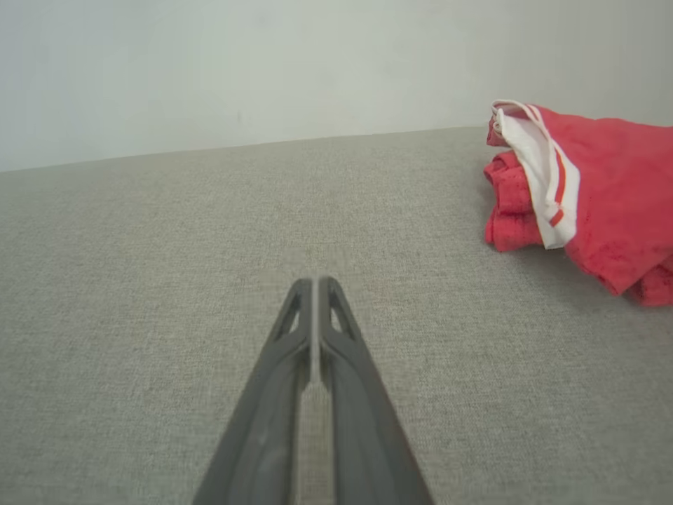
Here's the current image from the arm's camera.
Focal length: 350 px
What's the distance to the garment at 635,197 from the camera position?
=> 17 cm.
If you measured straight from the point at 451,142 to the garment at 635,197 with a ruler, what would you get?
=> 22 cm.
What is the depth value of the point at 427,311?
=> 19 cm.
